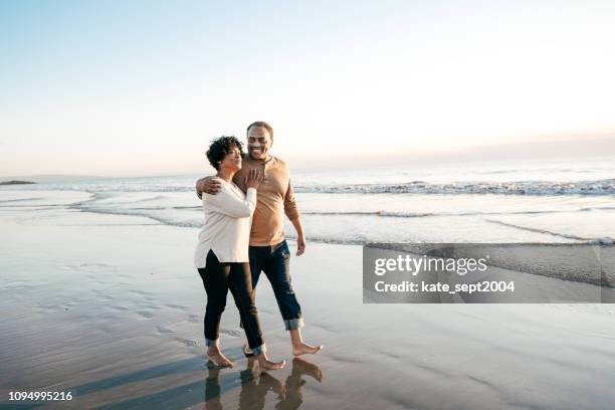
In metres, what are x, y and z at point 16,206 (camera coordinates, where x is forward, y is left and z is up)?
(23.72, 14.95, -0.08)

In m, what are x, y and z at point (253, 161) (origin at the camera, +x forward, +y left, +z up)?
(3.93, 0.46, 0.37)

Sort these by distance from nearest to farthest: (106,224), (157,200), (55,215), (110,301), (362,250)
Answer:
(110,301), (362,250), (106,224), (55,215), (157,200)

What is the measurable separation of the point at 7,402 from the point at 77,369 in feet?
1.92

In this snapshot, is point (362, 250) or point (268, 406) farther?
point (362, 250)

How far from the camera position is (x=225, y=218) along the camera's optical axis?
3.57 metres

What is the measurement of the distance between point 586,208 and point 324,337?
13.6 m

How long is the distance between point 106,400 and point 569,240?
880 centimetres

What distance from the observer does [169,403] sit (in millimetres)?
3205

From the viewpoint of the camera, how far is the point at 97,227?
43.4 feet

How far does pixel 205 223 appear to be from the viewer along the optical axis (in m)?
3.68

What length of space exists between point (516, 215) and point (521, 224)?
2.24 meters

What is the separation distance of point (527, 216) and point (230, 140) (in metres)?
12.1

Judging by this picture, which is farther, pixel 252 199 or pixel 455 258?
pixel 455 258

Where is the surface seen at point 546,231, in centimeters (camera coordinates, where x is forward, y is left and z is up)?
(1043, -539, -60)

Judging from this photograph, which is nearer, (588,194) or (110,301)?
(110,301)

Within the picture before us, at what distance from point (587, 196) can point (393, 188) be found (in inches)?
481

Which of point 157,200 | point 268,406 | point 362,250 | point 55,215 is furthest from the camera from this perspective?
point 157,200

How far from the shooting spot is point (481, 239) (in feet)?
31.9

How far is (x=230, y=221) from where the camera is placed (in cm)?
358

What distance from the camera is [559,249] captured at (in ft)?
26.9

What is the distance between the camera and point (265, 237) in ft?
13.0

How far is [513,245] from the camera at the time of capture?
8.82 meters
